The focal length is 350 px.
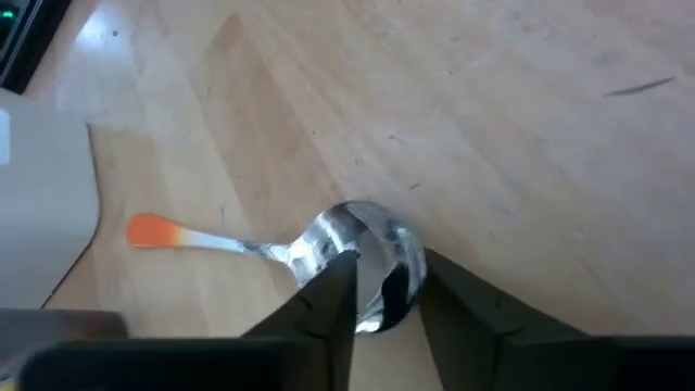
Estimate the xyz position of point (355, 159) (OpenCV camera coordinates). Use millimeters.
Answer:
(2, -15, 132)

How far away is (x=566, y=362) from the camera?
0.042 metres

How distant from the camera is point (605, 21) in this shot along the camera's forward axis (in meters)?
0.093

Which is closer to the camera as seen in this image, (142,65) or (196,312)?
(196,312)

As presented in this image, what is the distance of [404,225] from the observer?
0.116 metres

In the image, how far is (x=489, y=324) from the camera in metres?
0.061

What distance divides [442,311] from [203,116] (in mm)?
171

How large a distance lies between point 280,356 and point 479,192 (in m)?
0.084

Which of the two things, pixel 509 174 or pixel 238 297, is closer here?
pixel 509 174

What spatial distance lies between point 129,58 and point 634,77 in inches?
12.34

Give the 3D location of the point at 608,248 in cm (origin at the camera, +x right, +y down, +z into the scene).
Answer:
(6.2, 1.2, 8.4)

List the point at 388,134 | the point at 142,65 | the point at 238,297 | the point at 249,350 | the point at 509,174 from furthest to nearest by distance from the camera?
1. the point at 142,65
2. the point at 238,297
3. the point at 388,134
4. the point at 509,174
5. the point at 249,350

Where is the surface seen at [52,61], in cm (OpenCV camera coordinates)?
(-33.1, -15.3, 38.6)

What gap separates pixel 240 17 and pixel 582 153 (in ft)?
0.597

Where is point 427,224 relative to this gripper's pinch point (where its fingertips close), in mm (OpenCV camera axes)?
(14, -11, 2)

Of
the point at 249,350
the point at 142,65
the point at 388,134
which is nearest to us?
the point at 249,350

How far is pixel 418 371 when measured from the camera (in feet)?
0.342

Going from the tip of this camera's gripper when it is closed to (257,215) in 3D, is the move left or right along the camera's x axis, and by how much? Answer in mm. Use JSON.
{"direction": "left", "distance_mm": 51}

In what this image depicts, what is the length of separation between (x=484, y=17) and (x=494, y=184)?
0.181 ft

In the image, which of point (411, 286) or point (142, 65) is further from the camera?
point (142, 65)

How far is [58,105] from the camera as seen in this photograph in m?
0.348

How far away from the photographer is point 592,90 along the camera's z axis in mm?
92

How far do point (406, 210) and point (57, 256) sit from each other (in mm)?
249

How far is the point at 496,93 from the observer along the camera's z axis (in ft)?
0.348

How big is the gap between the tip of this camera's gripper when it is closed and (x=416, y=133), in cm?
4.4

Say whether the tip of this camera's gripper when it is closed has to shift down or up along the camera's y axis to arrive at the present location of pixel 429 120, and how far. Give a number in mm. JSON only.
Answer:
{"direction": "up", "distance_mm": 45}

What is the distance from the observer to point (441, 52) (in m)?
0.120
